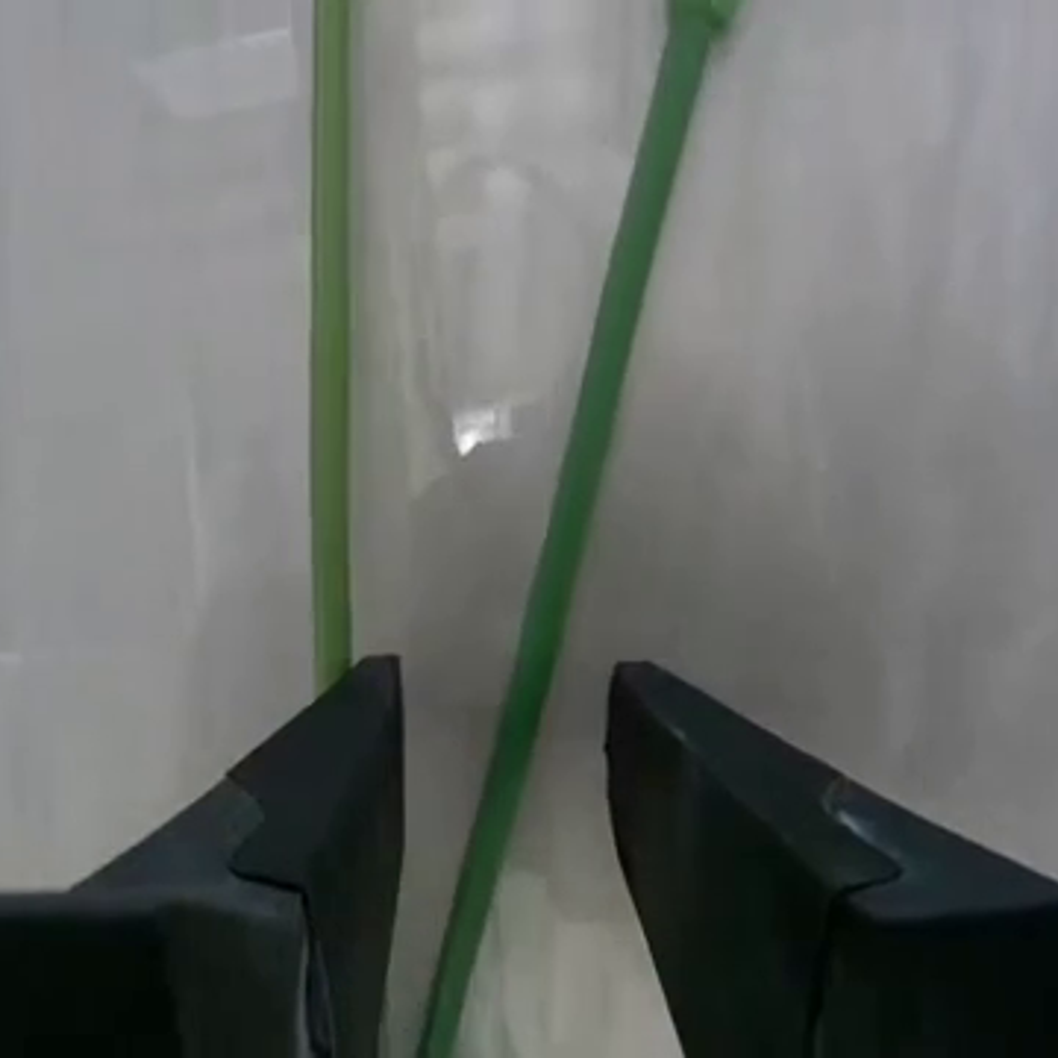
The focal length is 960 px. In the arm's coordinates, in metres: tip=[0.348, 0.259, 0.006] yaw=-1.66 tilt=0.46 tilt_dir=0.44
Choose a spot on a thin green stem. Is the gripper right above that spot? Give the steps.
Thin green stem: pixel (568, 559)
Spot straight below the gripper: (503, 703)
Offset right in the picture: about 0.009 m
Offset up in the picture: about 0.017 m
Picture right, in the arm's axes = (cos(yaw), sin(yaw)) = (cos(-1.66), sin(-1.66)) = (-0.089, -0.996)
Picture up, in the arm's axes = (-sin(yaw), cos(yaw)) = (0.996, -0.089)
Move = offset right * picture right + offset up * picture up = 0.009 * (-0.089, -0.996) + 0.017 * (0.996, -0.089) = (0.016, -0.010) m
Target = tip + move = (0.348, 0.259) + (0.016, -0.010) = (0.364, 0.249) m
Distance to move = sqrt(0.016^2 + (-0.010)^2) = 0.019 m
Lined up (within 0.02 m)? 0.019 < 0.02, so yes
